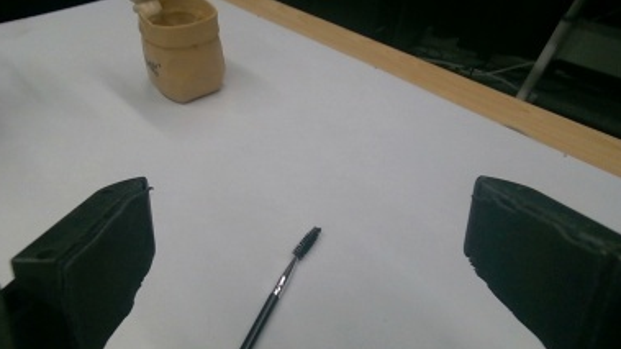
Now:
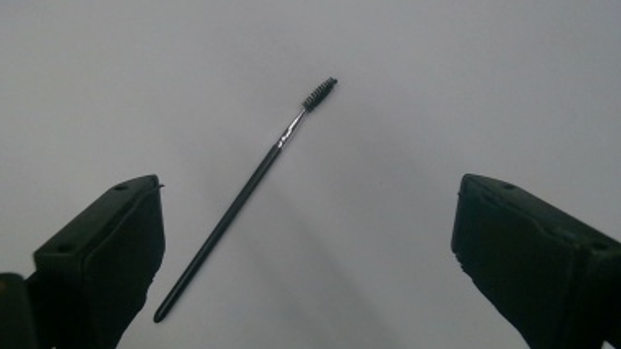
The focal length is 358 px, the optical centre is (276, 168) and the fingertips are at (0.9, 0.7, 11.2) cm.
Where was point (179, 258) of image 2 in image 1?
out of view
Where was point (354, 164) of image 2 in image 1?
[355, 305]
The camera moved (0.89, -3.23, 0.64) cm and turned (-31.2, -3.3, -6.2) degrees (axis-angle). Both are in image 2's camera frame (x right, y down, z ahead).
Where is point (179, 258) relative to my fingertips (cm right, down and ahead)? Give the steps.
In image 1: out of view, so can't triangulate
Estimated depth ≈ 19.7 cm
Right of the camera = (x − centre x) × depth / focal length = (179 − 276) × 19.7 / 358 = -5.3 cm
Down from the camera = (y − centre y) × depth / focal length = (258 − 168) × 19.7 / 358 = 5.0 cm
From the fingertips = (right, down, depth) − fingertips = (-5.3, 5.0, 19.7) − (0.9, 0.7, 11.2) = (-6.2, 4.3, 8.5) cm
Between the fingers? no
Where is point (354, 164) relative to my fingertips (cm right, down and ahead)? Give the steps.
In image 1: (355, 305)
Lens distortion: small
Corrected for the turn = (355, 305) rotated by (31.2, 3.3, 6.2) degrees = (368, 112)
Shift in y = 112 − 164 = -52 px
Pixels from centre = 112 − 168 = -56 px
Depth = (focal length × move down − pixels from centre × move ahead) / shift = (358 × (-3.23) − (-56) × 0.64) / (-52) = (-1156.34 − (-35.84)) / (-52) = -1120.5 / (-52) = 21.5 cm
Right of the camera = (x − centre x) × depth / focal length = (354 − 276) × 21.5 / 358 = 4.7 cm
Down from the camera = (y − centre y) × depth / focal length = (164 − 168) × 21.5 / 358 = -0.2 cm
From the fingertips = (right, down, depth) − fingertips = (4.7, -0.2, 21.5) − (0.9, 0.7, 11.2) = (3.8, -0.9, 10.3) cm
Between the fingers? no
